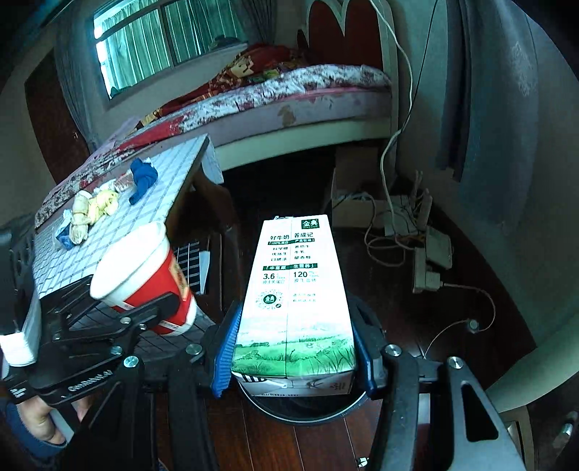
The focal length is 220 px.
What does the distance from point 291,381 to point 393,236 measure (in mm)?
734

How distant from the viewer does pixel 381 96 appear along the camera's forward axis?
2.103ft

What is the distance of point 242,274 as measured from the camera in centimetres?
63.3

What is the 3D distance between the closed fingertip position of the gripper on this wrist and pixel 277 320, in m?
0.038

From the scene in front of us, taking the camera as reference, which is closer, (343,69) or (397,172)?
(343,69)

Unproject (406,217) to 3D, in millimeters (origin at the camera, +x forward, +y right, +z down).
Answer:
(725, 418, -117)

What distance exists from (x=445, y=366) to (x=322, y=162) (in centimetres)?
107.0

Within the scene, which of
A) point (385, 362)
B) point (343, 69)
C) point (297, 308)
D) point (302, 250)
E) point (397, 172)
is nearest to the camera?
point (385, 362)

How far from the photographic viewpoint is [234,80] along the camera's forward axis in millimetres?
1135

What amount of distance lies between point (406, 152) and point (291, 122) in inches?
19.43

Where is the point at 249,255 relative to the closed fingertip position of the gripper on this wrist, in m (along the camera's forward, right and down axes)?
(0.674, -0.156, -0.015)

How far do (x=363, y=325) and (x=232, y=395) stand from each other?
1.778 ft

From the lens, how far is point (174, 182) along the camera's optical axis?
0.337 meters

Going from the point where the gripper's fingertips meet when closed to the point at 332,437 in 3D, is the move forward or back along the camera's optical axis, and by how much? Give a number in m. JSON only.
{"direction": "forward", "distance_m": 0.235}

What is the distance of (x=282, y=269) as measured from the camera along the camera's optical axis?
11.9 centimetres

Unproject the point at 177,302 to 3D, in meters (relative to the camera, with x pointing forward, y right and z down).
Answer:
(0.135, -0.078, 0.036)

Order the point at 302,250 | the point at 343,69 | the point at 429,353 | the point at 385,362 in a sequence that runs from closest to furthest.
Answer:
the point at 385,362 → the point at 302,250 → the point at 429,353 → the point at 343,69

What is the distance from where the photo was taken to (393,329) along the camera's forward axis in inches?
20.52

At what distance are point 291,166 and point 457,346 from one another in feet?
3.544

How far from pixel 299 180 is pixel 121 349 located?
111.3cm

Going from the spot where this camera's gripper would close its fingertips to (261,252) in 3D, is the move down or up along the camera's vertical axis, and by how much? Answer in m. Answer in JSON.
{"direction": "up", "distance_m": 0.035}

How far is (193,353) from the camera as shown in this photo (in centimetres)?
7.3

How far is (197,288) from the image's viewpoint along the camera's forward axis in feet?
2.018

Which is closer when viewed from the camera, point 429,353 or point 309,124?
point 429,353

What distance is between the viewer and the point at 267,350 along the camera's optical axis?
0.084 meters

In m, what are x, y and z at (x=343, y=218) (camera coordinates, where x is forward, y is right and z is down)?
(0.767, 0.185, -0.111)

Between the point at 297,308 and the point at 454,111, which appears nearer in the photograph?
the point at 297,308
